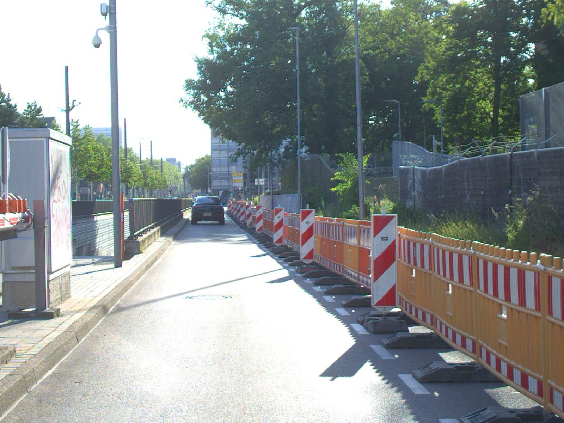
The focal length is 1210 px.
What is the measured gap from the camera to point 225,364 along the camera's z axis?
435 inches

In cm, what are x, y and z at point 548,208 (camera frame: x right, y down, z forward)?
(482, -5, 2196)

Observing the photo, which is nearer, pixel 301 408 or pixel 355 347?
pixel 301 408

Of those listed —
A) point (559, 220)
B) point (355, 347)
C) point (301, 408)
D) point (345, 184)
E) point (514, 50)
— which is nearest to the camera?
point (301, 408)

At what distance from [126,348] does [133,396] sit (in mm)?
2924

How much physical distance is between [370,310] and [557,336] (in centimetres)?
868

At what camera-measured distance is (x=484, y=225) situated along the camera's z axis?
92.4 ft

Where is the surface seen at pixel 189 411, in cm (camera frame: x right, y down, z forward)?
(-67, 144, 876)

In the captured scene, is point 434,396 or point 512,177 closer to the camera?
point 434,396

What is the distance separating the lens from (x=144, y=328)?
14.1m

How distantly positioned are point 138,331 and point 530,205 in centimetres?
1359

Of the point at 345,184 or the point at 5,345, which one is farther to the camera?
the point at 345,184

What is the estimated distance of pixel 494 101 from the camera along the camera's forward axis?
69655mm

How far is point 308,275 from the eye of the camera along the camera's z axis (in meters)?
24.2

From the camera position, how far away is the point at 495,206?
28791 millimetres

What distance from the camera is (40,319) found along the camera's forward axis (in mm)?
13262

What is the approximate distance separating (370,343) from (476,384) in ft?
10.1

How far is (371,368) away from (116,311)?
5.32m

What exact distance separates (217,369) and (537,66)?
60.1 meters

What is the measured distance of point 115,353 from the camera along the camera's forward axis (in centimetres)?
1178

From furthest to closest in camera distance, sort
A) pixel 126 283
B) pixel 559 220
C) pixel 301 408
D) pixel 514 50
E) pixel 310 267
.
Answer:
pixel 514 50
pixel 310 267
pixel 559 220
pixel 126 283
pixel 301 408

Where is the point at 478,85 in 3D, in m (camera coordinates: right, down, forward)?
(11.35, -7.19, 69.82)

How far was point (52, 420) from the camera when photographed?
824 centimetres
